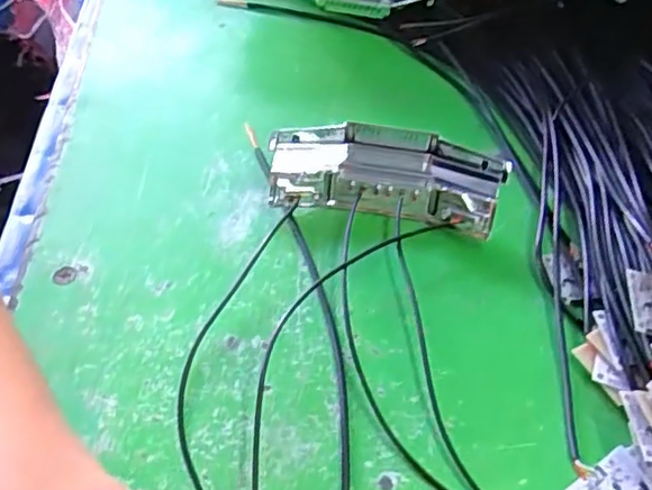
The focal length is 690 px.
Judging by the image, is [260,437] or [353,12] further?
[353,12]

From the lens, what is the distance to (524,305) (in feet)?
0.890

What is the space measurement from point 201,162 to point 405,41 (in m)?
0.134

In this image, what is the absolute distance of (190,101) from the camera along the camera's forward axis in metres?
0.358

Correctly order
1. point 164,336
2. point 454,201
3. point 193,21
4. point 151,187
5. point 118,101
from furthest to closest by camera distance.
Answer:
1. point 193,21
2. point 118,101
3. point 151,187
4. point 454,201
5. point 164,336

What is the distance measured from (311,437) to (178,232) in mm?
112

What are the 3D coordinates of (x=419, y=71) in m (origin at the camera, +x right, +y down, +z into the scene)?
(0.051, -0.094, 0.372)

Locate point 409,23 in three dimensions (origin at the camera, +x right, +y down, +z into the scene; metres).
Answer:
(0.046, -0.121, 0.373)

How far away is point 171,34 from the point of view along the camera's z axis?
40.6cm

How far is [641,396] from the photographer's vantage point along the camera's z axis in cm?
23.0

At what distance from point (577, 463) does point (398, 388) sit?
0.064m

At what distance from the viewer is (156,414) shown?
9.61 inches

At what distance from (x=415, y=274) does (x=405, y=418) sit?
61mm

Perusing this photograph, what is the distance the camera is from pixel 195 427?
239mm

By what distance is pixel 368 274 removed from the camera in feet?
0.902

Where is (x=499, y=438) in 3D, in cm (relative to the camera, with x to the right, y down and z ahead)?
(6.0, 6.7, 23.8)

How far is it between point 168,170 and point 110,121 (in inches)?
1.87

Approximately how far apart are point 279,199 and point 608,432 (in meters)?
0.158

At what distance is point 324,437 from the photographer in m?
0.238

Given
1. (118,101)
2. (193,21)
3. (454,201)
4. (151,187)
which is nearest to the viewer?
(454,201)

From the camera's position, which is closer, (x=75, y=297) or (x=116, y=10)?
(x=75, y=297)

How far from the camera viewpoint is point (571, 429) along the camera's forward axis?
0.238 meters

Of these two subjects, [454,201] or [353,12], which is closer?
[454,201]
